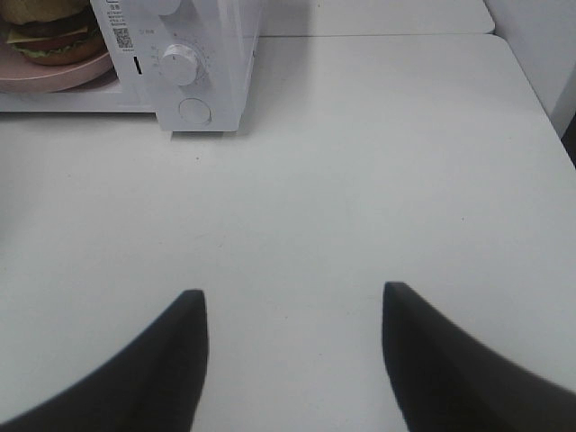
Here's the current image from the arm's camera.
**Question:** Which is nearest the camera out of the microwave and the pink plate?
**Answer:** The microwave

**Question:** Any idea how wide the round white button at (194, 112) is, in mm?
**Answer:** 34 millimeters

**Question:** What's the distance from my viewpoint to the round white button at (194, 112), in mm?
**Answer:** 495 millimeters

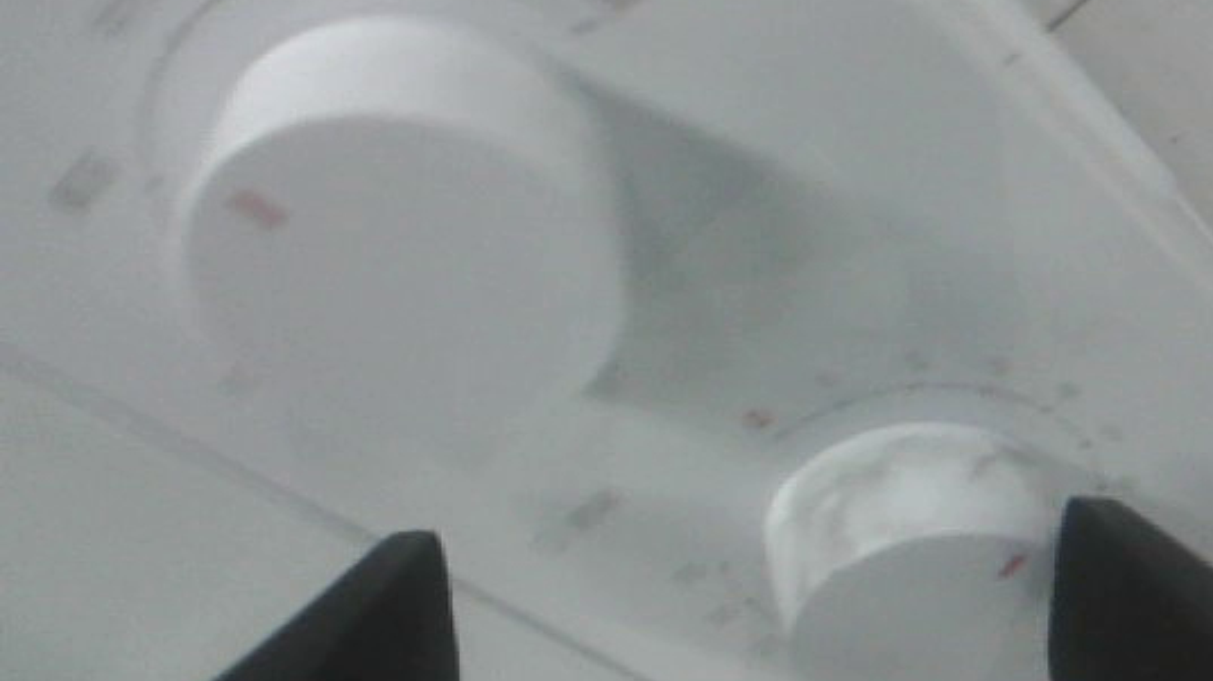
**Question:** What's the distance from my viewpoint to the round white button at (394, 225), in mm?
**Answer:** 93 millimeters

